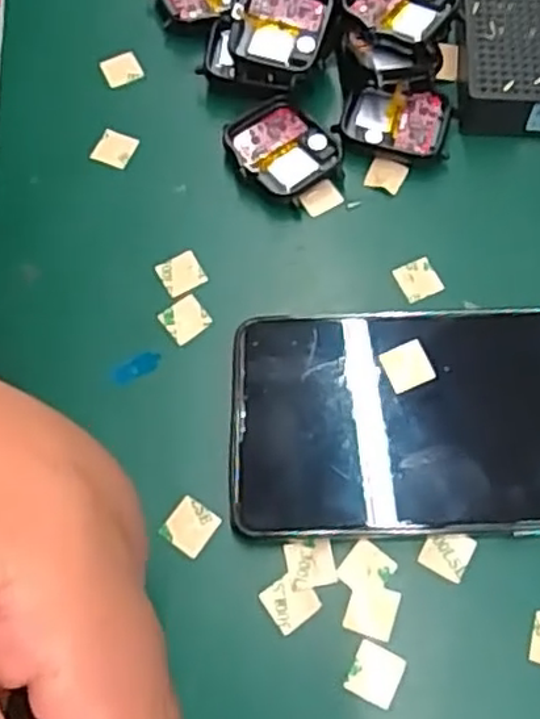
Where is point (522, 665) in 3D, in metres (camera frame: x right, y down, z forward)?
(0.080, 0.096, 0.260)

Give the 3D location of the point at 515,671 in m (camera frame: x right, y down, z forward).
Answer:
(0.078, 0.098, 0.260)

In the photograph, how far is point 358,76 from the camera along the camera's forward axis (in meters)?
0.329

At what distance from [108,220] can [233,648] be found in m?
0.168

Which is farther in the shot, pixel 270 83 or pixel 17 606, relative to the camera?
pixel 270 83

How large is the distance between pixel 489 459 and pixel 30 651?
169mm

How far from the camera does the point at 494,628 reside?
265 mm

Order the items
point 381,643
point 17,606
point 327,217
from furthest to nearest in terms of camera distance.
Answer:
point 327,217
point 381,643
point 17,606

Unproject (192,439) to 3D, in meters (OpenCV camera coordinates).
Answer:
(-0.027, 0.028, 0.294)

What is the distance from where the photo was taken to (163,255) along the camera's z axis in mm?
320

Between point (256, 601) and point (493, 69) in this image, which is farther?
point (493, 69)

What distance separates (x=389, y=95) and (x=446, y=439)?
0.151 metres

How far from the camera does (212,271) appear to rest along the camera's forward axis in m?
0.318

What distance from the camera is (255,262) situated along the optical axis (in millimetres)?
318

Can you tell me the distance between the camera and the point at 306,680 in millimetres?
264

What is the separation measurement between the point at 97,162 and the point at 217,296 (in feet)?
0.260

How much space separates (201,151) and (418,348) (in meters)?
0.126

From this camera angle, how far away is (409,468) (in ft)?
0.895

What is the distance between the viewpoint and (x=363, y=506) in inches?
10.64

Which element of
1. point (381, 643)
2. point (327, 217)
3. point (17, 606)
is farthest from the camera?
point (327, 217)

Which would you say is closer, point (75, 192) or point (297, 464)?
point (297, 464)

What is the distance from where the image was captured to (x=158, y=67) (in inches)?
13.96

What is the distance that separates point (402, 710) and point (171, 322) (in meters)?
0.153
